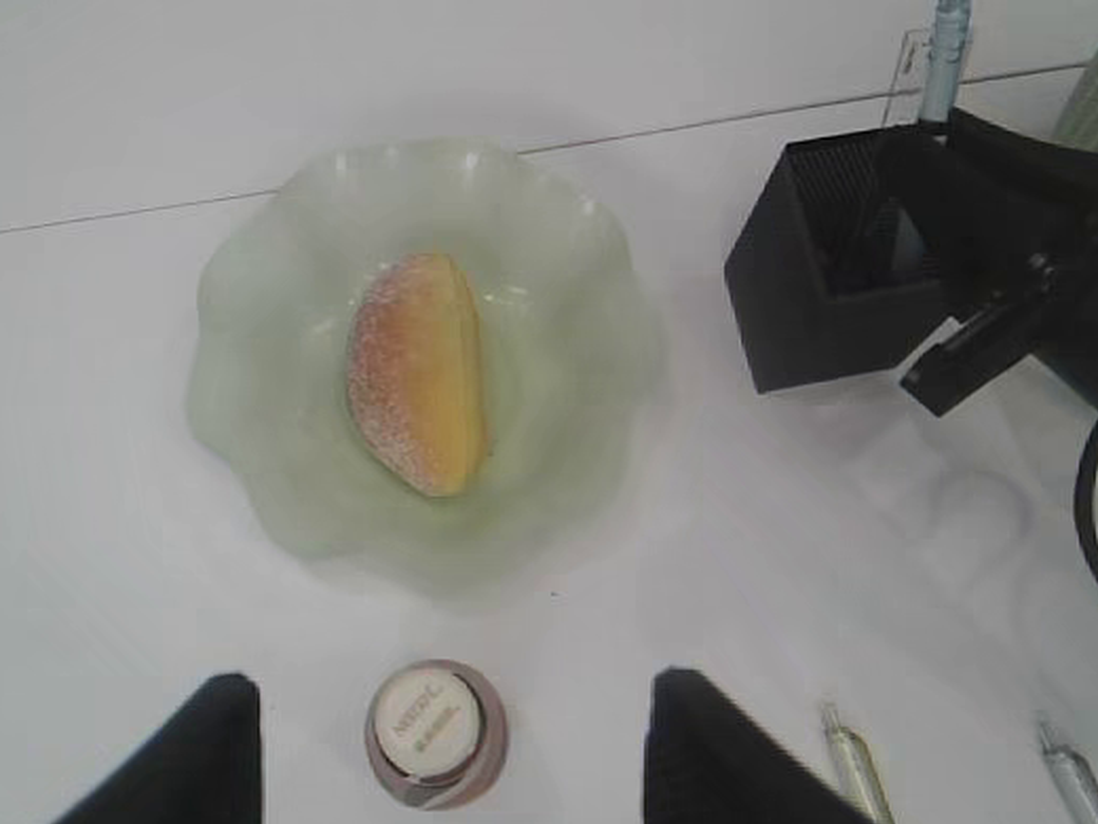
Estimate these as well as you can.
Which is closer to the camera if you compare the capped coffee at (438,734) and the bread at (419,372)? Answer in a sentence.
Comparing the capped coffee at (438,734) with the bread at (419,372), the nearer to the camera is the capped coffee.
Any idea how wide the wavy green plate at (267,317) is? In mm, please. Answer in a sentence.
The real width of the wavy green plate at (267,317) is roughly 212 millimeters.
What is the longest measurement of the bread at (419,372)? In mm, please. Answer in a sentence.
The overall length of the bread at (419,372) works out to 114 millimeters.
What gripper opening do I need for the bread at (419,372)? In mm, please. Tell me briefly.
The bread at (419,372) is roughly 62 millimeters across.
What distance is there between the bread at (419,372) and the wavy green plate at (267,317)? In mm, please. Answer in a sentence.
The straight-line distance between the bread at (419,372) and the wavy green plate at (267,317) is 94 millimeters.
